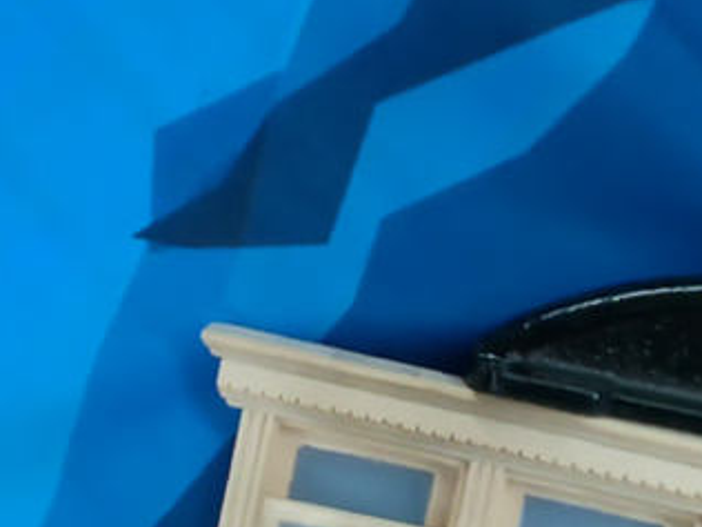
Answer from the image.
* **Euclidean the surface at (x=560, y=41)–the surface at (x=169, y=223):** 11.9 cm
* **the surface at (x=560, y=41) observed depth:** 27.2 cm
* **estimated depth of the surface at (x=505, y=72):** 27.4 cm
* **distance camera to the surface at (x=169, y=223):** 28.3 cm
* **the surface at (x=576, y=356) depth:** 26.7 cm
